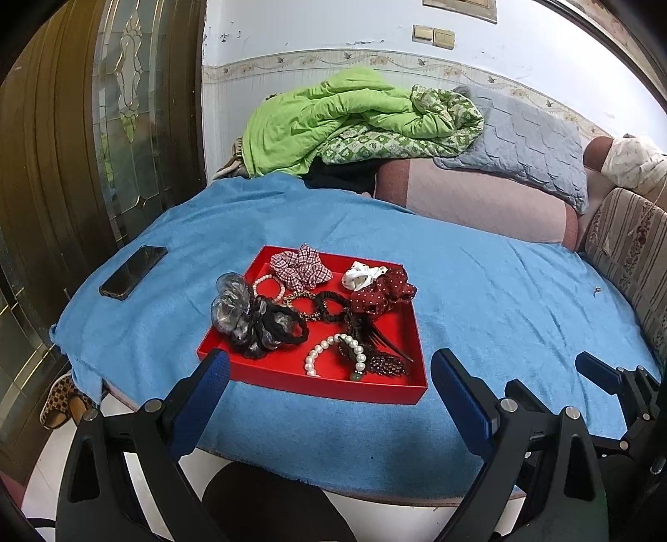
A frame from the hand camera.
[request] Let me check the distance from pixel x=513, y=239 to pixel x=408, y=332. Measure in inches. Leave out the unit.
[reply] 23.9
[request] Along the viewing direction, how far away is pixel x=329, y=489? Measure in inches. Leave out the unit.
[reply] 7.2
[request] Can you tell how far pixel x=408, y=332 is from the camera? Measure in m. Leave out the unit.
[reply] 0.304
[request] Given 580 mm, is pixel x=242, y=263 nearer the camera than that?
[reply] yep
